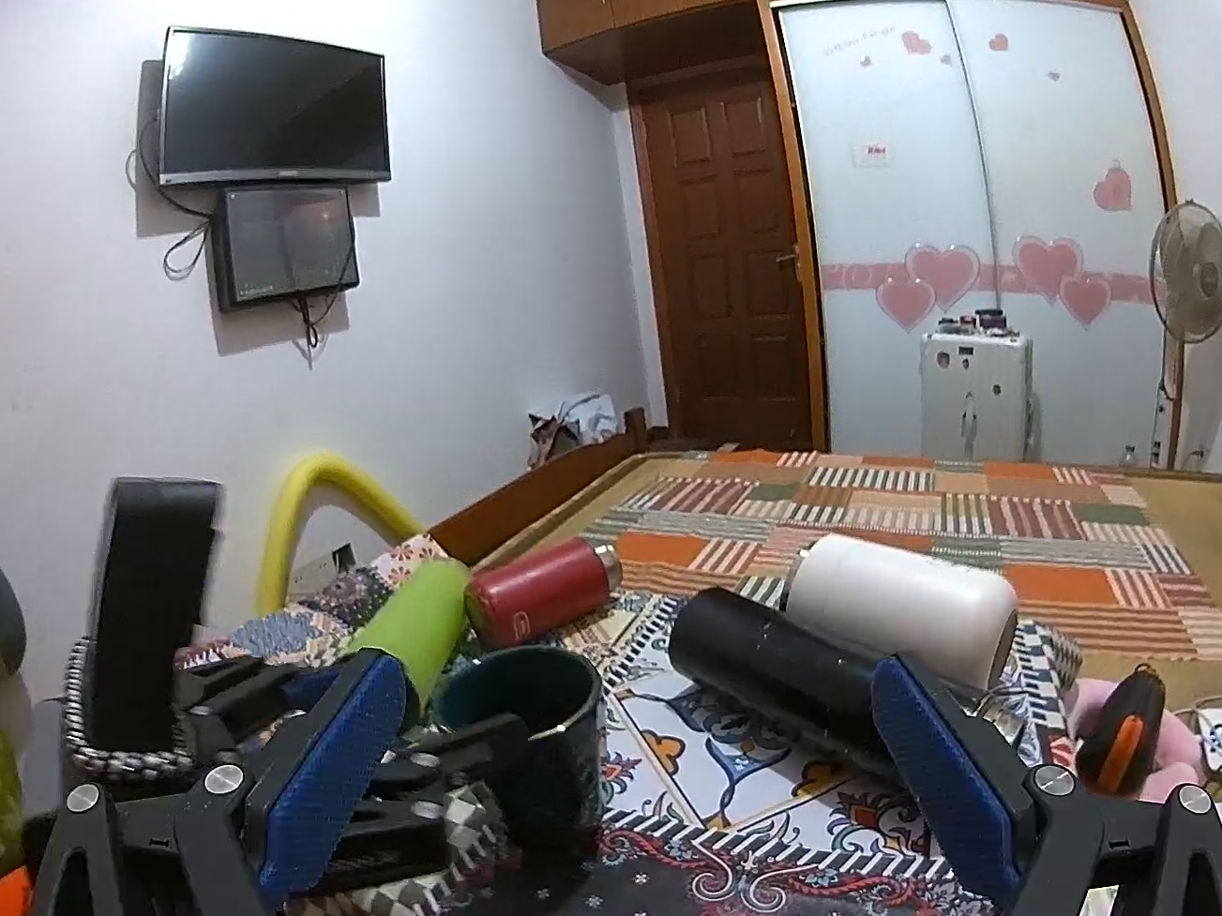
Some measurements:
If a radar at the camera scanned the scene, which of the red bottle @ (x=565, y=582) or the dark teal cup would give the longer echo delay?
the red bottle

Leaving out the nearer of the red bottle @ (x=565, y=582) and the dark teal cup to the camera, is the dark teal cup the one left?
no

